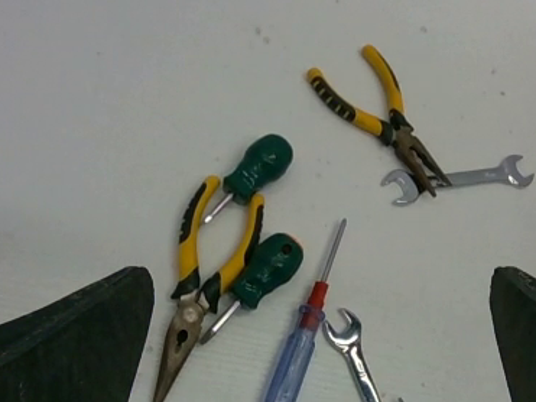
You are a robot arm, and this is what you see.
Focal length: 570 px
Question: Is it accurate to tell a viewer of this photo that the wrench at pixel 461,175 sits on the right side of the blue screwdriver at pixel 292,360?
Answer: yes

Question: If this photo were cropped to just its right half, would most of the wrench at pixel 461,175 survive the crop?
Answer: yes

